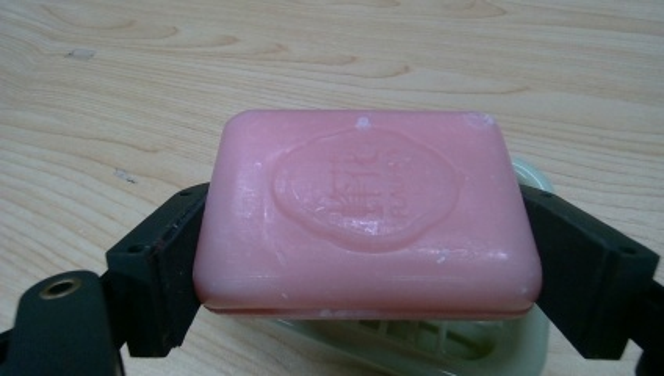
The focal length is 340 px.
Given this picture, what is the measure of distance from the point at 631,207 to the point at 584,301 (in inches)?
4.45

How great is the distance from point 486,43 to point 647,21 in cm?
9.0

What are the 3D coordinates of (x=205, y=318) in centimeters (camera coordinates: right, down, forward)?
(-5.3, 5.6, 14.4)

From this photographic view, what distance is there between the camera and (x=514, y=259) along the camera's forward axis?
71 millimetres

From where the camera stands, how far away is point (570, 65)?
0.612 ft

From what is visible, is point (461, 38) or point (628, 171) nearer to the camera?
point (628, 171)

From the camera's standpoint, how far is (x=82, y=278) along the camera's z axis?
2.45 inches

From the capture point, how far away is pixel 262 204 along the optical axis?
0.259 ft

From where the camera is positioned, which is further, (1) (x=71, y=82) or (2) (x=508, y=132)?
(1) (x=71, y=82)

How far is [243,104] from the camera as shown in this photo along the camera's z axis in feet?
0.658

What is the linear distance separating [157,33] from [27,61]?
9.7 cm

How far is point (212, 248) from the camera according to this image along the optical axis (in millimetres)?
75

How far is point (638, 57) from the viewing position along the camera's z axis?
7.24 inches

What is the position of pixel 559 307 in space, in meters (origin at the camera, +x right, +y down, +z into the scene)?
(0.049, 0.026, 0.073)

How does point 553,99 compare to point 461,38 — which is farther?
point 461,38

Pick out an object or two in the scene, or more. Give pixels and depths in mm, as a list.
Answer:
- pale green dish (439, 345): 121 mm
- pink soap (368, 212): 76 mm

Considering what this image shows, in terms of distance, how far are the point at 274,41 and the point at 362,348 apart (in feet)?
0.623

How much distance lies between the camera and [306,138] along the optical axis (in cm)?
8.6
